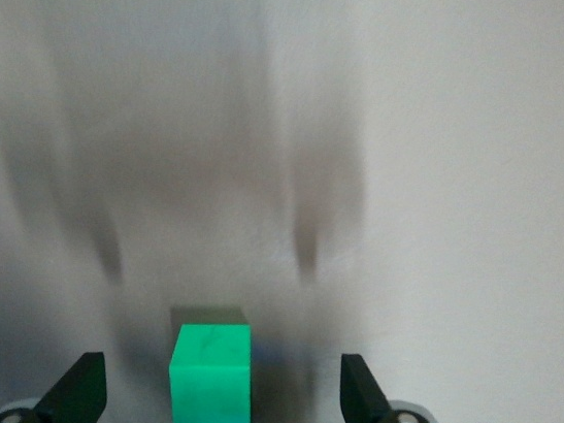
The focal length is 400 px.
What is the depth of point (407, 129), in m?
0.16
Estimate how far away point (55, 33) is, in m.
0.15
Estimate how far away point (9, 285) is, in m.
0.18
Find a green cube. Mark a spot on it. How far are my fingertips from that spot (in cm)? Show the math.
Where the fingertips would meet: at (224, 379), depth ≈ 16.4 cm
Green cube: at (210, 362), depth ≈ 14.6 cm
Ahead = object depth - fingertip depth = 14.6 - 16.4 = -1.8 cm
Right of the fingertips ≈ -0.4 cm
Down from the fingertips ≈ -1.3 cm
Straight-line distance = √(ahead² + right² + down²) = √((-1.8)² + (-0.4)² + (-1.3)²) = 2.3 cm
